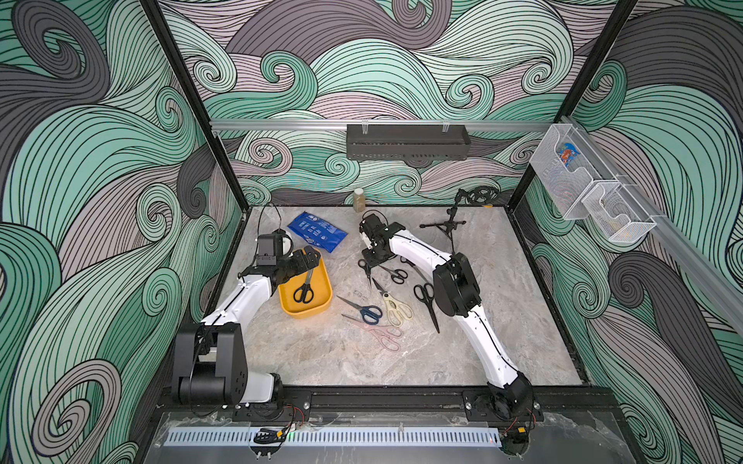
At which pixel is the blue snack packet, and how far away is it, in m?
(318, 232), 1.106 m
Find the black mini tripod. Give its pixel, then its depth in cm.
(449, 225), 107.6 cm
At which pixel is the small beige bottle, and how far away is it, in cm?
(360, 199), 115.9 cm
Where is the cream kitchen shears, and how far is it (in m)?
(396, 310), 0.920 m
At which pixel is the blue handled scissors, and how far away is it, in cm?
(370, 314), 91.1 cm
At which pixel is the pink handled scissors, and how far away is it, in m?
(387, 335), 0.871 m
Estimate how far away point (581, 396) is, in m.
0.773
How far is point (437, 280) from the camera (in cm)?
62.4
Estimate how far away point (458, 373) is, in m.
0.805
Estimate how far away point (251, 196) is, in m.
1.240
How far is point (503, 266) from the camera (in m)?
1.039
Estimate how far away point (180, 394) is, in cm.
42.3
